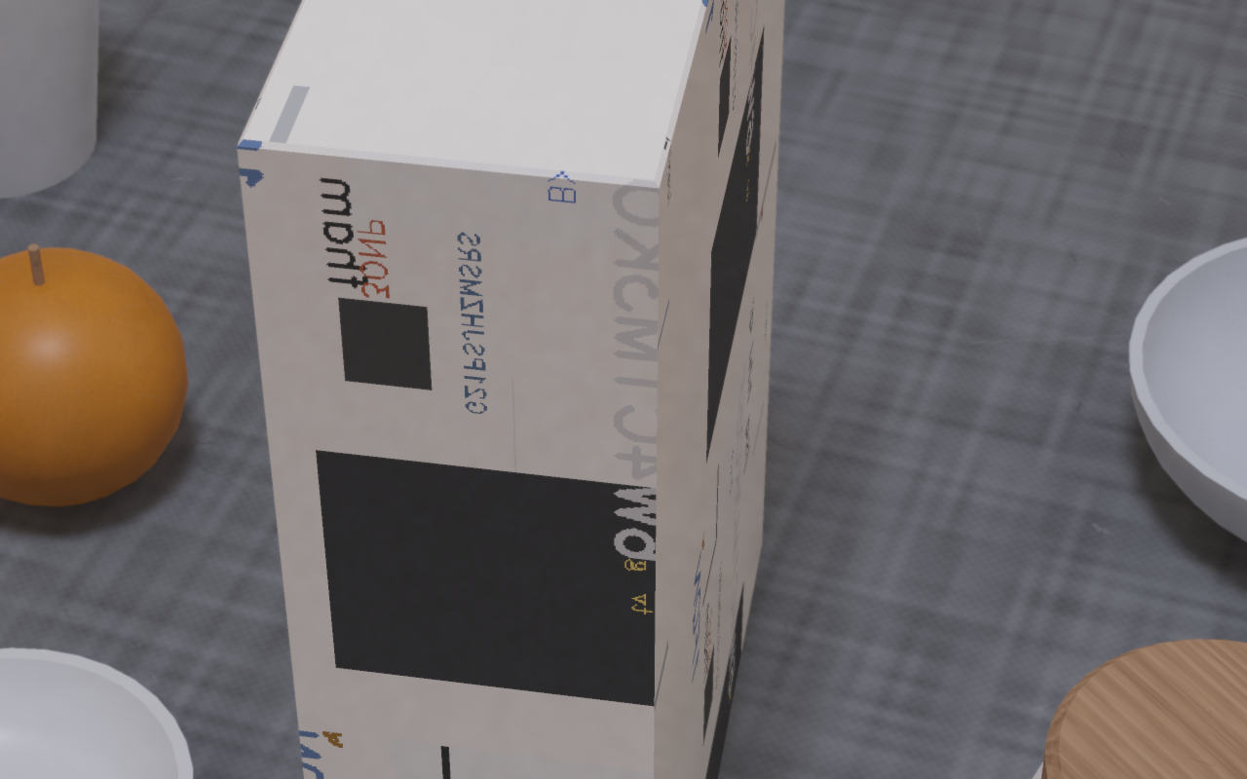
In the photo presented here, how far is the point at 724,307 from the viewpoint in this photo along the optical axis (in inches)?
21.01

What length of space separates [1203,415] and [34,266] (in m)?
0.279

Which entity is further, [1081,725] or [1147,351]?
[1147,351]

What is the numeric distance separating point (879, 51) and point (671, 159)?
1.395 ft

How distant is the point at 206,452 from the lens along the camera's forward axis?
715 millimetres

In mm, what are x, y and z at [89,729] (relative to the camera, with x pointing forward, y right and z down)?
(634, -115, 73)

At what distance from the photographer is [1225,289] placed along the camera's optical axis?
722mm

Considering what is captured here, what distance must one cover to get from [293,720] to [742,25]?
21.4 centimetres

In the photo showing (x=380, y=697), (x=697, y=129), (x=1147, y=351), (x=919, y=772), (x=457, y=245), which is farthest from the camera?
(x=1147, y=351)

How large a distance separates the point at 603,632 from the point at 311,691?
2.17 inches

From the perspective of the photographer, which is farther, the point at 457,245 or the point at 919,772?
the point at 919,772

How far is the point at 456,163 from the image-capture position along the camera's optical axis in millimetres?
421

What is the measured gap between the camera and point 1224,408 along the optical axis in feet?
2.352

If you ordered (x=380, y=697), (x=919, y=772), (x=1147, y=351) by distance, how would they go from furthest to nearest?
(x=1147, y=351)
(x=919, y=772)
(x=380, y=697)

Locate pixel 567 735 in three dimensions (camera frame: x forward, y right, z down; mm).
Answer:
(495, -9, 58)

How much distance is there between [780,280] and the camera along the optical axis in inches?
30.10

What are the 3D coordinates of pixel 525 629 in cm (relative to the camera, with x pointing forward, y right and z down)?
(48.0, -1.6, 3.9)

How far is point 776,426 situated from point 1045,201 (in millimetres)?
118

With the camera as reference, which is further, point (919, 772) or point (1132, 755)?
point (919, 772)

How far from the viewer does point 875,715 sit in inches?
25.55

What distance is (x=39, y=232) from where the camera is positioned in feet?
2.560

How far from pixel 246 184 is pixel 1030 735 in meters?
0.279

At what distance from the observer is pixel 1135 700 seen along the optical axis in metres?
0.477
